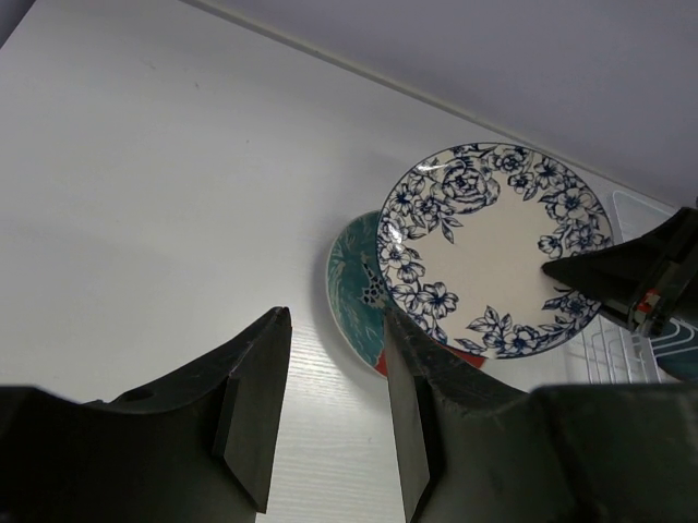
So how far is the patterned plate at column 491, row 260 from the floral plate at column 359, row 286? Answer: Approximately 12.6 centimeters
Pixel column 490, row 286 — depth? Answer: Approximately 37.9 centimeters
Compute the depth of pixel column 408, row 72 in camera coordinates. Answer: Approximately 64.6 centimeters
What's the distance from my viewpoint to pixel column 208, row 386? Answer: Approximately 7.9 centimeters
